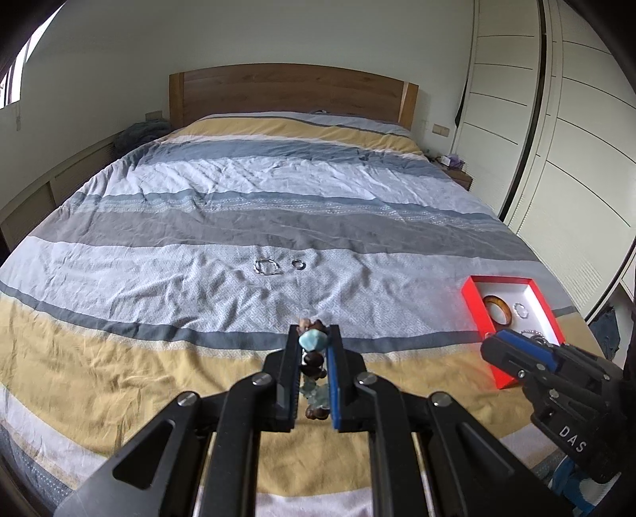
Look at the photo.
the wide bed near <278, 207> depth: 55.1 centimeters
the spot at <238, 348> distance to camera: 27.1 centimeters
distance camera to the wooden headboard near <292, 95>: 139.4 centimeters
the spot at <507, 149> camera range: 111.9 centimeters
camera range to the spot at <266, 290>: 35.2 centimeters
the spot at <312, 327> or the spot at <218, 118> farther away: the spot at <218, 118>
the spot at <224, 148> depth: 95.2 centimeters
